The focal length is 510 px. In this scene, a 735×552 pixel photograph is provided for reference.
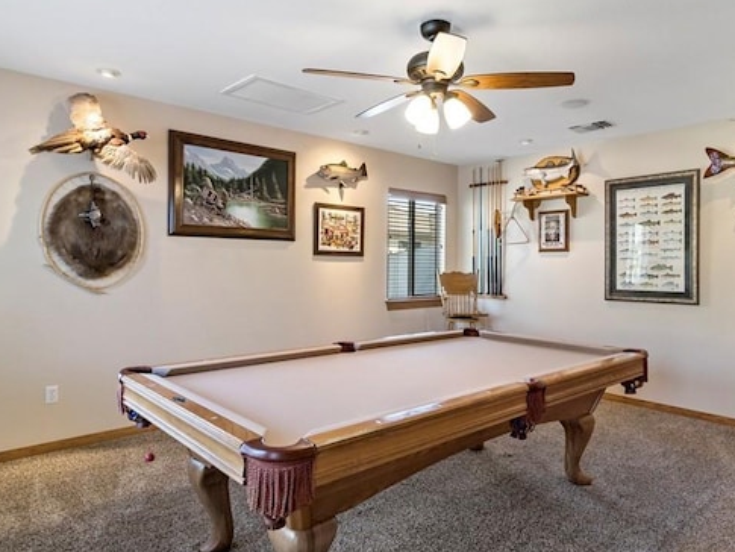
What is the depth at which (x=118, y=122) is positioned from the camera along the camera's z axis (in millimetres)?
3709

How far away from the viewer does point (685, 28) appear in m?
2.36

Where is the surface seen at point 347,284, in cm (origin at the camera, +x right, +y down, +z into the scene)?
(-18, 8, 499)

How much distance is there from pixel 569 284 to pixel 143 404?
4061 mm

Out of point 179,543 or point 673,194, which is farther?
point 673,194

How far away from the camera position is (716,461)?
10.2 ft

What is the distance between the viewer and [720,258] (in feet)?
12.6

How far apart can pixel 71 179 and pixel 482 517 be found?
3.29 meters

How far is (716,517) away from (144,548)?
266cm

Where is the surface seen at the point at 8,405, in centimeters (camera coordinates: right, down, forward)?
(-222, 80, 337)

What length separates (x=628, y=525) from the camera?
7.74 feet

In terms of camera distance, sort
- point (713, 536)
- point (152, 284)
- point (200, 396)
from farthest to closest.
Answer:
point (152, 284) → point (713, 536) → point (200, 396)

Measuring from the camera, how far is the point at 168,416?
69.8 inches

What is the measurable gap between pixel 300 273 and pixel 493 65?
2503mm

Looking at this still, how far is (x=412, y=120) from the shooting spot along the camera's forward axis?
248cm

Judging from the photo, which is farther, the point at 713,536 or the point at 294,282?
the point at 294,282

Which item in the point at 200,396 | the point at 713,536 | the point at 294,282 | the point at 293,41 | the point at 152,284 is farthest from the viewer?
the point at 294,282

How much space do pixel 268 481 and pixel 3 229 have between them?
9.67 feet

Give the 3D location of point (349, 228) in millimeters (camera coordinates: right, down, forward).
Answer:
(-166, -468, 4950)

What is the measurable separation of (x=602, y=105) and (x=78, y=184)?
3.72m

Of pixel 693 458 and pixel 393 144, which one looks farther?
pixel 393 144

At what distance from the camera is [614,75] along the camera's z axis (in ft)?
9.85

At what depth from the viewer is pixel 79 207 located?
11.7 feet
